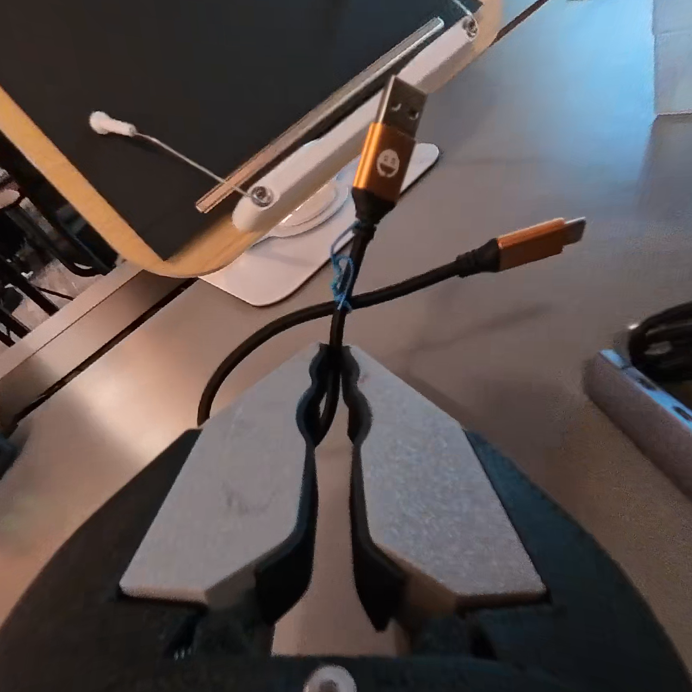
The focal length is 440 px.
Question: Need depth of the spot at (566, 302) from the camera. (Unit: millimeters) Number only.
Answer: 241

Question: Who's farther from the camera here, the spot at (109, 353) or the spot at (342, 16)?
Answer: spot at (109, 353)

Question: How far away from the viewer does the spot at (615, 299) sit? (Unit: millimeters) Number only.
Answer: 230

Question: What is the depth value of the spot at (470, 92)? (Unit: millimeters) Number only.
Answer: 483

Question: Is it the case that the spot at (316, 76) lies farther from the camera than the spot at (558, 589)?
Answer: Yes.

